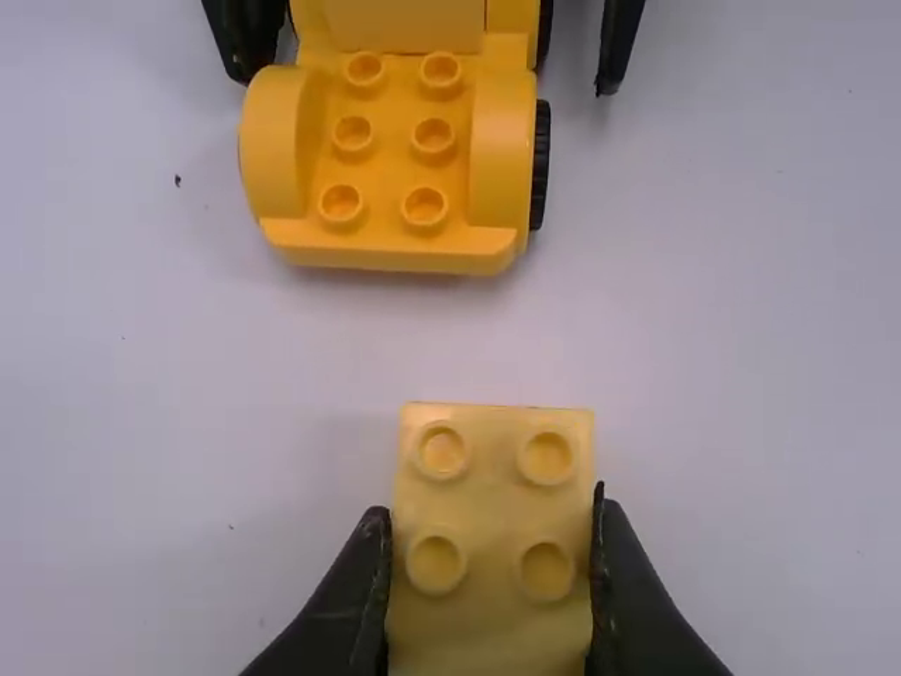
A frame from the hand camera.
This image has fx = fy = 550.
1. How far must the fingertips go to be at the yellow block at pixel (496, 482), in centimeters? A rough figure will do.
2
